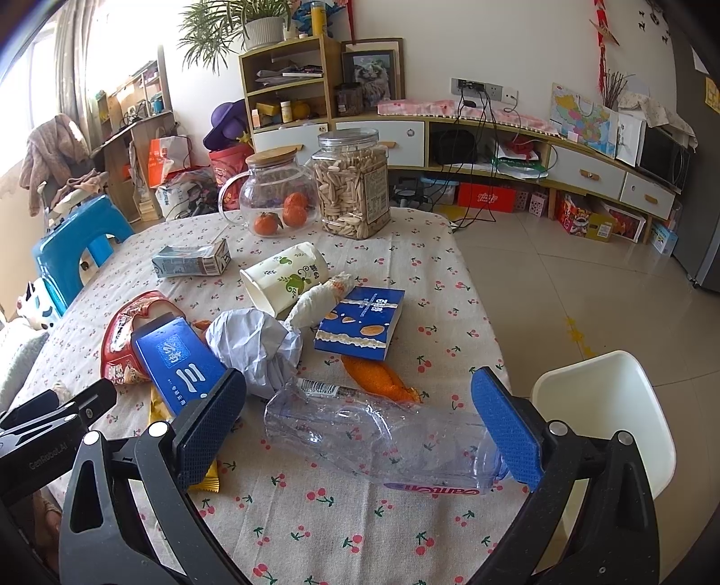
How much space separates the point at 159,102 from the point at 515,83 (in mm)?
2155

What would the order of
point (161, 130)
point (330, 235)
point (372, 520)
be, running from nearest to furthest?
point (372, 520) → point (330, 235) → point (161, 130)

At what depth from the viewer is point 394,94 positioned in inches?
42.36

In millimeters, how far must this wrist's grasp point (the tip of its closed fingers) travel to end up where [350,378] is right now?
106

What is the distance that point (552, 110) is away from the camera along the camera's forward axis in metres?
0.891

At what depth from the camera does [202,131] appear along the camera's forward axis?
1307 millimetres

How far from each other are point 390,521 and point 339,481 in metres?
0.047

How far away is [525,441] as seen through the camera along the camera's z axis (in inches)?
2.47

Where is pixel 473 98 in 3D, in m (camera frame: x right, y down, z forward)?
(0.495, -0.854, 0.918)

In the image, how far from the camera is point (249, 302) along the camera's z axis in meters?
0.313

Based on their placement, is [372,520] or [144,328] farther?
[144,328]

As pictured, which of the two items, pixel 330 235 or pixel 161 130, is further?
pixel 161 130

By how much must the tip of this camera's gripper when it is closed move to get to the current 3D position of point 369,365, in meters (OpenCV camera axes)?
(0.006, 0.019, 0.082)

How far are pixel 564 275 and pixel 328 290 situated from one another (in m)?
0.916

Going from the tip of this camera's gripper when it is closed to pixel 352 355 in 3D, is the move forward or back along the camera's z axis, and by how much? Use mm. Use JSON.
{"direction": "forward", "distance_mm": 83}

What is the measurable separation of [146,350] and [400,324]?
0.797 feet

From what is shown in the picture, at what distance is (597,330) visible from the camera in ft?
1.952

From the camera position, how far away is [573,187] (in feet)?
3.009

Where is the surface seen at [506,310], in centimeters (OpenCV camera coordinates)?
(40.4, 4.4, 69.5)

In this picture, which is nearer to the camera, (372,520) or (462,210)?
(372,520)

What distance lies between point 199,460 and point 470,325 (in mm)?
264

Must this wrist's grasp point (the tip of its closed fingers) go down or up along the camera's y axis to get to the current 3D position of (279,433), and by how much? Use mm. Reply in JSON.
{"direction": "down", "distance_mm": 52}

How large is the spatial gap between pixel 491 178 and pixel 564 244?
0.438 m

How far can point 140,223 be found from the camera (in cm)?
152.0

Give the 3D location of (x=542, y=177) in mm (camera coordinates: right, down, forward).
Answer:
(786, -501, 931)

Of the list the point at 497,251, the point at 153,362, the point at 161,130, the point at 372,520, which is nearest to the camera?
the point at 372,520

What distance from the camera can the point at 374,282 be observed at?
323 mm
